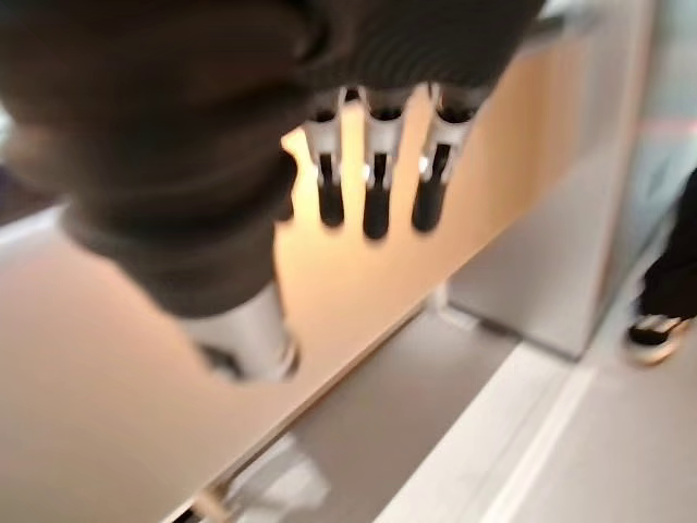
**Question:** Find the distance between point column 176, row 59 and the camera.
A: 12 cm
B: 8 cm
**Answer:** B: 8 cm

**Question:** What's the camera's distance to point column 512, row 51?
A: 13 cm
B: 25 cm
C: 3 cm
D: 7 cm
**Answer:** D: 7 cm

**Question:** Can you tell if point column 151, row 40 is more than 18 cm away from the camera?
A: Yes
B: No
**Answer:** B: No

